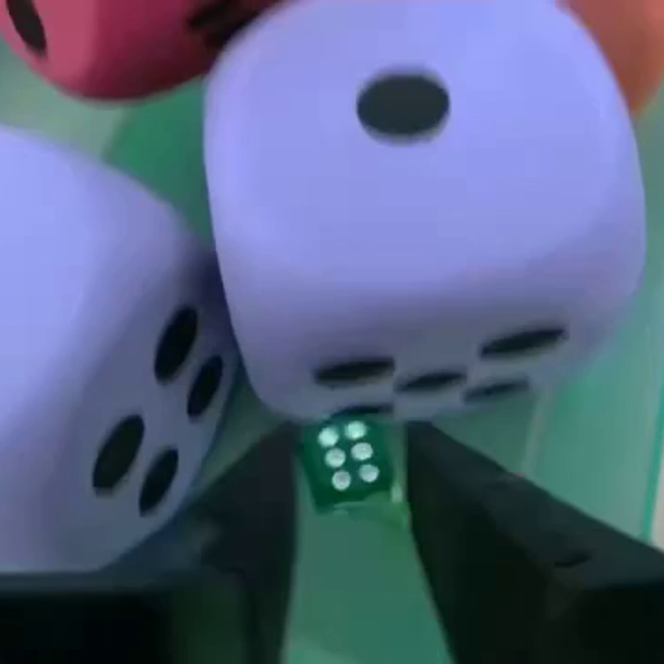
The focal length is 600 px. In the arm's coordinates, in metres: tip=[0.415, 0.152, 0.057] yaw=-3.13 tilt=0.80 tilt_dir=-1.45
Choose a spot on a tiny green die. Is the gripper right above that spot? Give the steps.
Tiny green die: at (343, 460)
Where the gripper would land: (349, 442)
Gap right in the picture ≈ -0.001 m
Gap up in the picture ≈ -0.005 m
Picture right, in the arm's axes = (cos(yaw), sin(yaw)) = (cos(-3.13), sin(-3.13)) = (-1.000, -0.012)
Picture up, in the arm's axes = (-sin(yaw), cos(yaw)) = (0.012, -1.000)
Move = gap right * picture right + gap up * picture up = -0.001 * (-1.000, -0.012) + (-0.005) * (0.012, -1.000) = (0.001, 0.005) m
Target = tip + move = (0.415, 0.152) + (0.001, 0.005) = (0.416, 0.157) m
Length of the move = sqrt(0.001^2 + 0.005^2) = 0.005 m
Lined up (within 0.02 m)? 0.005 < 0.02, so yes
